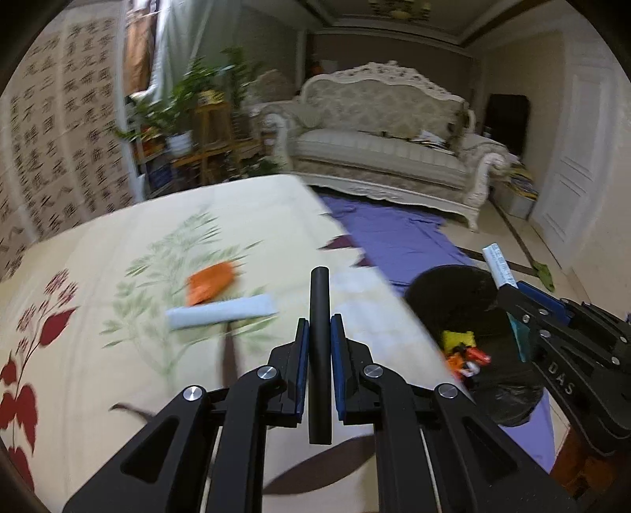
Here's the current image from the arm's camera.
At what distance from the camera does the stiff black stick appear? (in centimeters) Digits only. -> 11.2
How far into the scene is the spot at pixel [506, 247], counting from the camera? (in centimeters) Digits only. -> 147.2
